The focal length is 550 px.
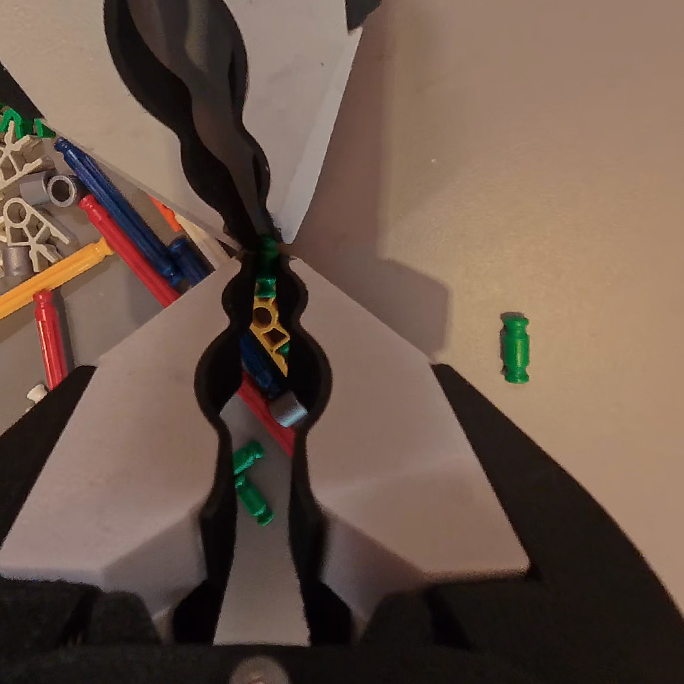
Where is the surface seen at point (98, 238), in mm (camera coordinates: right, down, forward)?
(-78, -33, 162)

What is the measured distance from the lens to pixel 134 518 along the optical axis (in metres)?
0.07

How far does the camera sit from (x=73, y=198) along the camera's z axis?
0.15m

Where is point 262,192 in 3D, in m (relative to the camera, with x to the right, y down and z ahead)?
(-0.019, -0.035, 0.123)

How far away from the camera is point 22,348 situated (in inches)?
6.87

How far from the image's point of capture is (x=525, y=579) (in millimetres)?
68

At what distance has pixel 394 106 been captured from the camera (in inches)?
5.70

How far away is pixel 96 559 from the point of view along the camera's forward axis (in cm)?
6.2

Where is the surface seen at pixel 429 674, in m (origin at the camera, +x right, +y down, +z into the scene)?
(0.007, 0.030, 0.054)

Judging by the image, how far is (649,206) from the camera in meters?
0.15

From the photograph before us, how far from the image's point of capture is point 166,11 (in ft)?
0.47

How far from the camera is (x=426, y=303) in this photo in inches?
6.21
